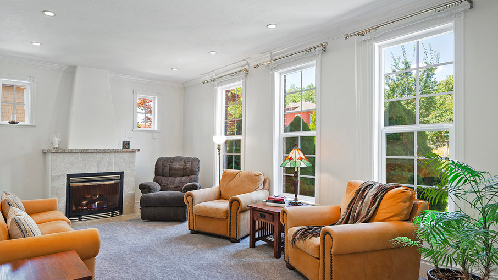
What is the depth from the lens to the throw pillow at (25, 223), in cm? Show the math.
Edges: (7, 229), (39, 229)
True span across the view ~ 20.9 cm
Span in pixels = 39 - 7 = 32 px
Focal length ~ 300 px
Distance = focal length * true span / span in pixels = 300 * 20.9 / 32 = 195.9 cm
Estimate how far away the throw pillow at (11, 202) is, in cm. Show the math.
Edges: (4, 190), (6, 220)
True span across the view ~ 26.6 cm
Span in pixels = sqrt((6 - 4)**2 + (220 - 190)**2) = 30 px
Distance = focal length * true span / span in pixels = 300 * 26.6 / 30 = 266.0 cm
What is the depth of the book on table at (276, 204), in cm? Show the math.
Edges: (266, 204), (287, 204)
True span across the view ~ 25.4 cm
Span in pixels = 287 - 266 = 21 px
Distance = focal length * true span / span in pixels = 300 * 25.4 / 21 = 362.9 cm
